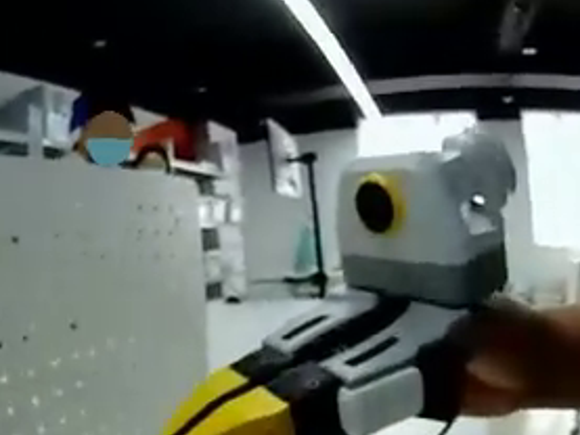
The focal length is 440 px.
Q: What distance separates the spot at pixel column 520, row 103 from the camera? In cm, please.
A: 473 cm
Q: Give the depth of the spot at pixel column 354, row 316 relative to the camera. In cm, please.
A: 20 cm
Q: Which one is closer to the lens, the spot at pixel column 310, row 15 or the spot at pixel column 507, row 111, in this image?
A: the spot at pixel column 310, row 15
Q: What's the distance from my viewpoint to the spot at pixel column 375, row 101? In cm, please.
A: 543 cm
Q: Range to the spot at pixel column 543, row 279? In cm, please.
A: 440 cm
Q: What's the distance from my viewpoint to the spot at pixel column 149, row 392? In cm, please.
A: 41 cm
